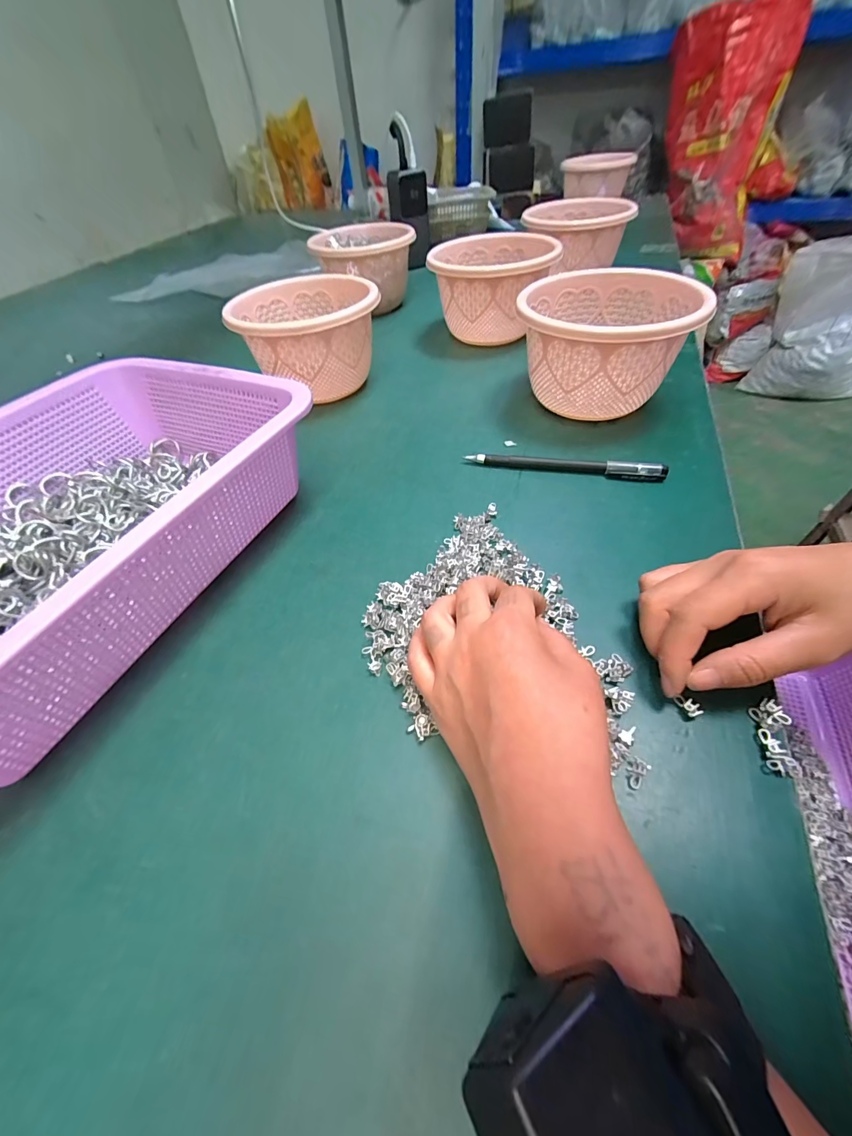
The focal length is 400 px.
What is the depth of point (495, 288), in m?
0.43
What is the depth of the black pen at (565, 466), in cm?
31.9
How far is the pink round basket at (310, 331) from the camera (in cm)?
41.7
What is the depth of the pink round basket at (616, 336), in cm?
35.6
